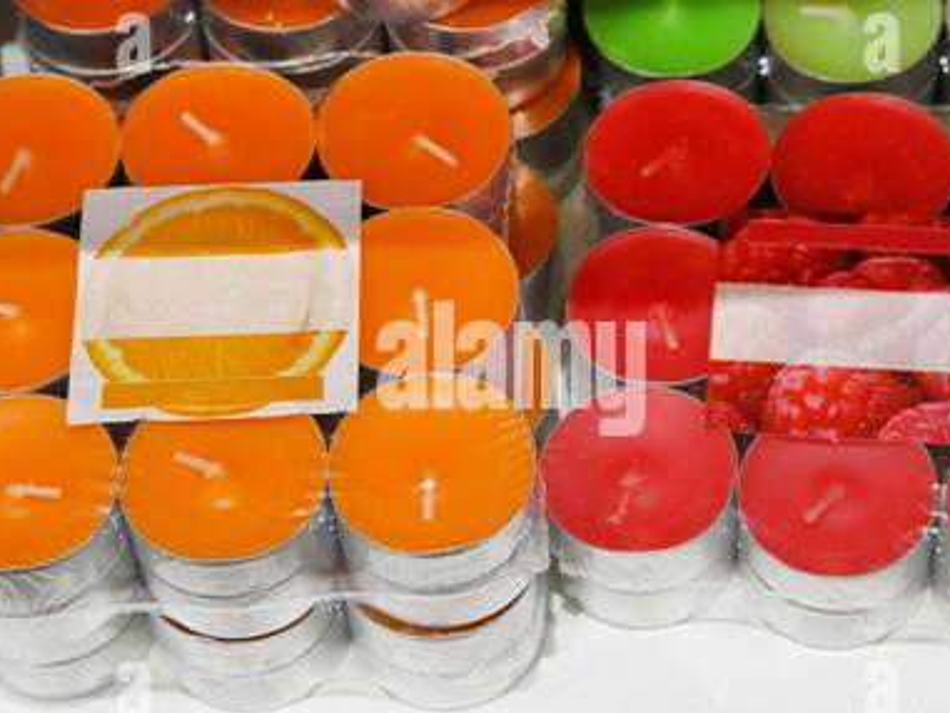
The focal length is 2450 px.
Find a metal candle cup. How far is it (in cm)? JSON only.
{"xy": [437, 502], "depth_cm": 46.0}
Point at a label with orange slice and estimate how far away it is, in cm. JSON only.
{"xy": [218, 302], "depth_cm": 47.8}
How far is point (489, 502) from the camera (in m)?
0.46
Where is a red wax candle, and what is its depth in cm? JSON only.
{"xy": [836, 502], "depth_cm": 47.6}
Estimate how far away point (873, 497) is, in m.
0.48
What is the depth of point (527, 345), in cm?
48.7
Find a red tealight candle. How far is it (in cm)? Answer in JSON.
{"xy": [642, 504], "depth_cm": 47.8}
